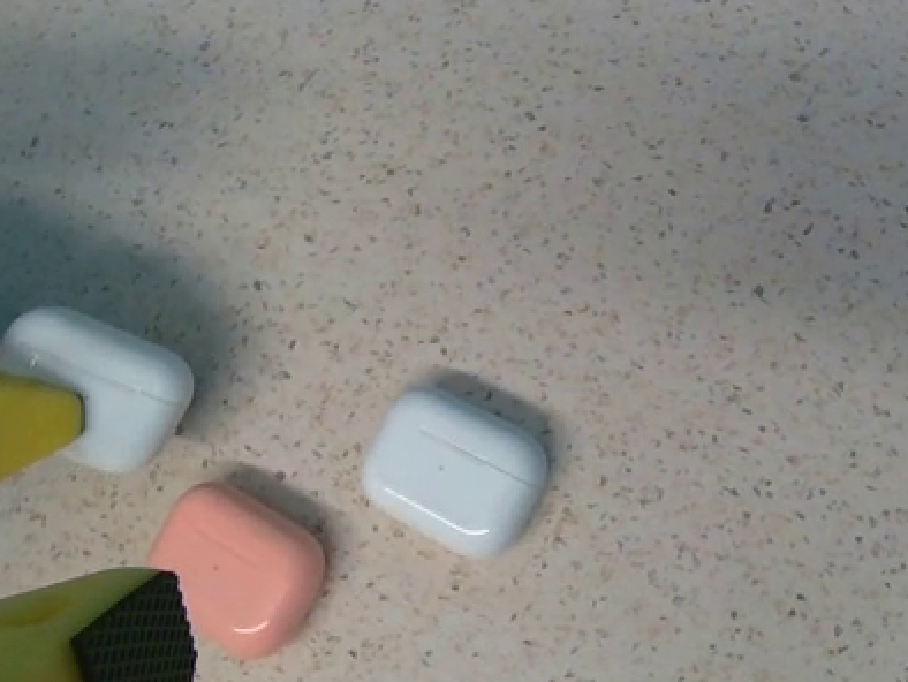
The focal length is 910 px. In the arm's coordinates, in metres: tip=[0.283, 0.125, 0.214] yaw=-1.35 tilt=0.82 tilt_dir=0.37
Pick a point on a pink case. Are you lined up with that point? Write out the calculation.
Pink case: at (247, 567)
Spot straight below the gripper: (711, 610)
Offset right in the picture ≈ -0.148 m
Offset up in the picture ≈ 0.014 m
Picture right, in the arm's axes = (cos(yaw), sin(yaw)) = (cos(-1.35), sin(-1.35)) = (0.219, -0.976)
Picture up, in the arm's axes = (-sin(yaw), cos(yaw)) = (0.976, 0.219)
Move = offset right * picture right + offset up * picture up = -0.148 * (0.219, -0.976) + 0.014 * (0.976, 0.219) = (-0.019, 0.148) m
Goal = tip + move = (0.283, 0.125) + (-0.019, 0.148) = (0.264, 0.273) m
Length of the move = sqrt((-0.019)^2 + 0.148^2) = 0.149 m
Lined up (within 0.02 m)? 0.149 >= 0.02, so no
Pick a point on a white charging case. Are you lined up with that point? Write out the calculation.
White charging case: at (452, 471)
Spot straight below the gripper: (711, 610)
Offset right in the picture ≈ -0.079 m
Offset up in the picture ≈ 0.042 m
Picture right, in the arm's axes = (cos(yaw), sin(yaw)) = (cos(-1.35), sin(-1.35)) = (0.219, -0.976)
Picture up, in the arm's axes = (-sin(yaw), cos(yaw)) = (0.976, 0.219)
Move = offset right * picture right + offset up * picture up = -0.079 * (0.219, -0.976) + 0.042 * (0.976, 0.219) = (0.024, 0.086) m
Goal = tip + move = (0.283, 0.125) + (0.024, 0.086) = (0.307, 0.211) m
Length of the move = sqrt(0.024^2 + 0.086^2) = 0.089 m
Lined up (within 0.02 m)? 0.089 >= 0.02, so no
